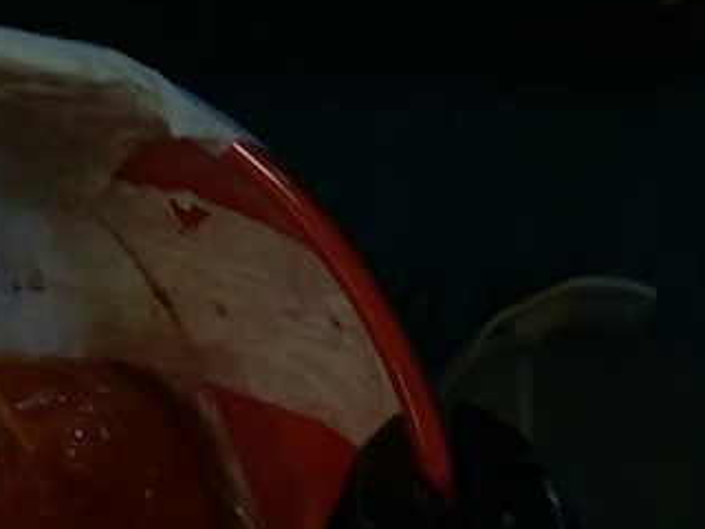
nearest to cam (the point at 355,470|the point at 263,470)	The point at 355,470
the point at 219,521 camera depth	14.4 cm
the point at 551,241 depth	56.0 cm
